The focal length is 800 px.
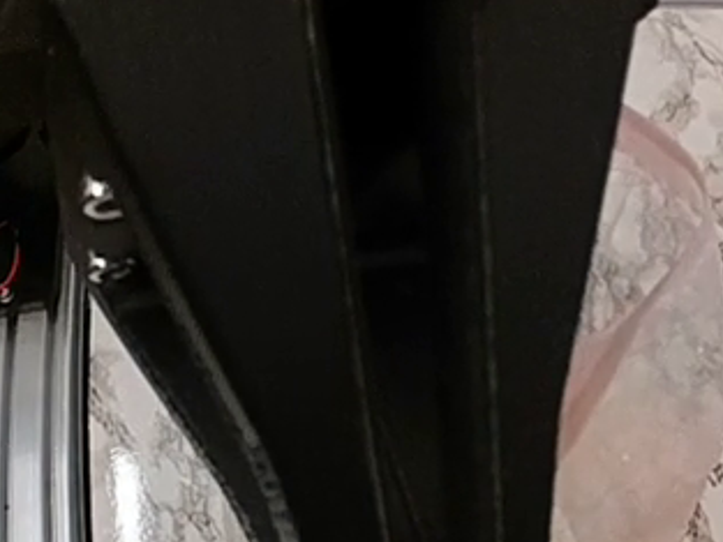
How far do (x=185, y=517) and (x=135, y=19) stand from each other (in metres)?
0.40

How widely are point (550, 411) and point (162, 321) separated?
0.163 feet

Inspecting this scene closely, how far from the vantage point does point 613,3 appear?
0.07 metres

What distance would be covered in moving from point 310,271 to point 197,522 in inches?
15.31

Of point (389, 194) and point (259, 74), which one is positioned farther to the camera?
point (389, 194)

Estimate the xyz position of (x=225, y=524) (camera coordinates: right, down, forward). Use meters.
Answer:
(-0.076, 0.136, 0.414)

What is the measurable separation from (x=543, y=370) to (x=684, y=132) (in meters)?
0.56

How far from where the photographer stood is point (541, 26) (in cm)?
7.0

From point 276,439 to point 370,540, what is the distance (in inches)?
0.50

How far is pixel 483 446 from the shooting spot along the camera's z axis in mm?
71

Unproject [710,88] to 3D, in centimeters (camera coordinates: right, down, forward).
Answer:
(28.1, -15.6, 60.1)

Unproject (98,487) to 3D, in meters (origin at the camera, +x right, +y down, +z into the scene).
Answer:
(-0.153, 0.120, 0.430)

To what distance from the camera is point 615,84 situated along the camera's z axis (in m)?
0.07

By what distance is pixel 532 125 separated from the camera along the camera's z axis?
7.0 centimetres

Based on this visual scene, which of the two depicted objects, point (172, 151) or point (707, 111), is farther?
point (707, 111)

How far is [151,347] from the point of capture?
9.6cm

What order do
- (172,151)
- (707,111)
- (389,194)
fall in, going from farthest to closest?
(707,111) > (389,194) > (172,151)

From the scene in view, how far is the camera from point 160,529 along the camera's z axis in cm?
41.5

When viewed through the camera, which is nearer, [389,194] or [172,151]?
[172,151]

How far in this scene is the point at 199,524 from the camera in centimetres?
41.5

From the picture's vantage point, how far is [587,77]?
0.07 m

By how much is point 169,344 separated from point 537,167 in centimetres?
5.1

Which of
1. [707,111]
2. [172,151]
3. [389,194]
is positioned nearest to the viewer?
[172,151]
